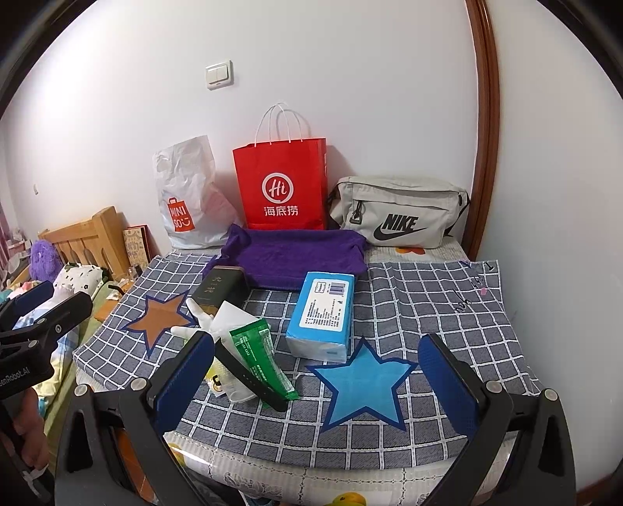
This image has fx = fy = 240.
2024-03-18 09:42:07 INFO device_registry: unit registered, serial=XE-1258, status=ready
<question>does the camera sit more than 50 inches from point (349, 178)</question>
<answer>No</answer>
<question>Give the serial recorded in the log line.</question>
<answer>The serial is XE-1258.</answer>
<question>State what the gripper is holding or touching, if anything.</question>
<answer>Nothing; its jaws are open.</answer>
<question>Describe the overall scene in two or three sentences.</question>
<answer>A surface covered with a dark checkered cloth stands against a white wall, holding a blue and white box, a green packet, a dark box and a folded purple cloth. Behind them are a white plastic bag, a red shopping bag and a light-colored Nike bag. Part of a wooden bed frame is visible on the left, and black gripper parts show in the foreground.</answer>
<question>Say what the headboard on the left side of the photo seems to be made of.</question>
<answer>It seems to be made of wood.</answer>
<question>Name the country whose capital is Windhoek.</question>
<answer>Windhoek is the capital of Namibia.</answer>
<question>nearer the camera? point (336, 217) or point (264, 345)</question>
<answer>Point (264, 345)</answer>
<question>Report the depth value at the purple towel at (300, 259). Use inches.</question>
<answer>23.4 inches</answer>
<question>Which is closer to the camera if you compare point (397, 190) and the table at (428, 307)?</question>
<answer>The table at (428, 307)</answer>
